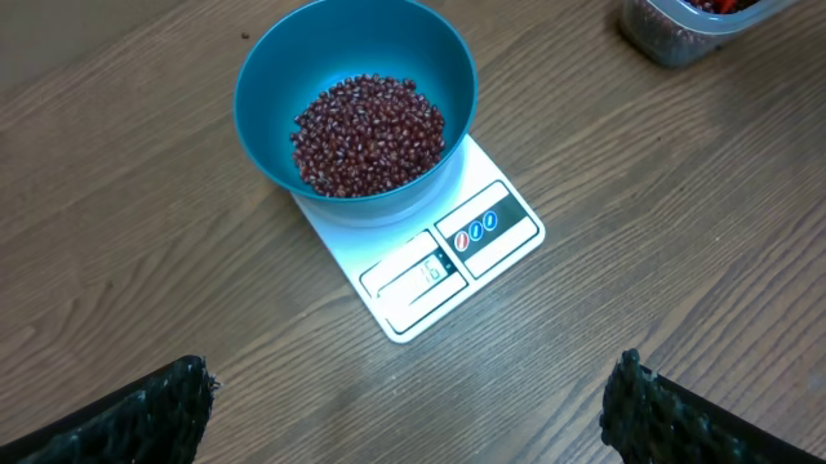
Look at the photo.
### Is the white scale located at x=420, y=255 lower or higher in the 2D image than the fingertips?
Higher

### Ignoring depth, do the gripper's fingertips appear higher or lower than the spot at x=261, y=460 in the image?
Higher

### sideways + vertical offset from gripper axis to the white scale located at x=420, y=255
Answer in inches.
Right: 0.2 inches and down: 3.5 inches

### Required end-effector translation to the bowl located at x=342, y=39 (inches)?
Left: 2.3 inches, up: 2.5 inches and forward: 11.8 inches

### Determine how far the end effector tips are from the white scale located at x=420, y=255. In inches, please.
9.3 inches

